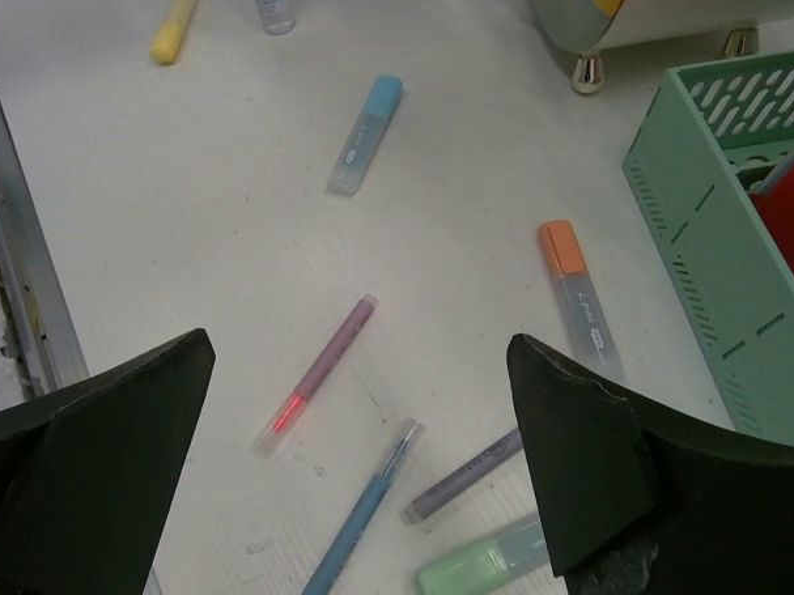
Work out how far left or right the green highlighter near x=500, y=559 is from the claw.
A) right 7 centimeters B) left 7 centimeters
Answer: A) right 7 centimeters
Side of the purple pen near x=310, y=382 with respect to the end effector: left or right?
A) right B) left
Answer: B) left
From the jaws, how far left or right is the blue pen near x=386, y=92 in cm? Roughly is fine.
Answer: Right 1 centimeter.
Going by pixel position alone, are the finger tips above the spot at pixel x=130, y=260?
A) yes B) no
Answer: B) no
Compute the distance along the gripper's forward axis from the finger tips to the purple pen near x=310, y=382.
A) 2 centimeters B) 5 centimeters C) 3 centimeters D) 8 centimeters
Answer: D) 8 centimeters
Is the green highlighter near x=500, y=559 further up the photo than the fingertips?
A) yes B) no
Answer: B) no
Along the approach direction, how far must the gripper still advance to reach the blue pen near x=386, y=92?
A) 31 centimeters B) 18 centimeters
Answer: A) 31 centimeters
